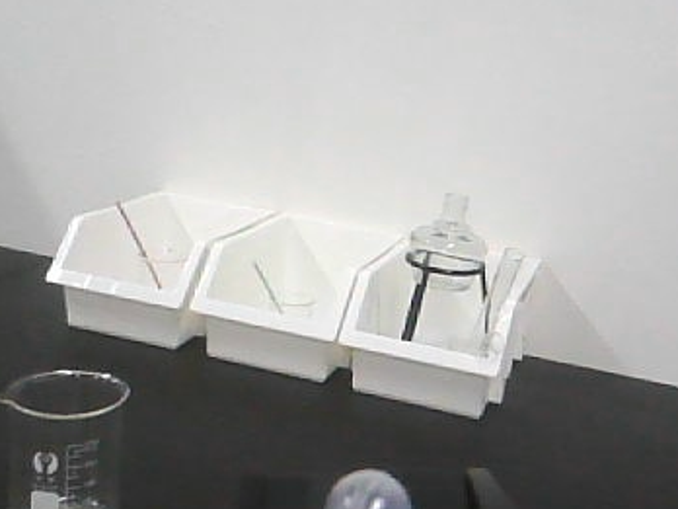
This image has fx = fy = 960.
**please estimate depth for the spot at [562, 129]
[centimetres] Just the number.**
103.4

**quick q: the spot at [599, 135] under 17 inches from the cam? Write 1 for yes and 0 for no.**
0

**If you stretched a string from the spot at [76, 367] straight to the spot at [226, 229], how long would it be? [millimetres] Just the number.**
299

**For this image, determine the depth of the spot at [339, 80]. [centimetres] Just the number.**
110.5

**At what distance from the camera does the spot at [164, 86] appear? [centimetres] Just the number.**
118.0

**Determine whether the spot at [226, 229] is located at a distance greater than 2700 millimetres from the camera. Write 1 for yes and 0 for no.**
0

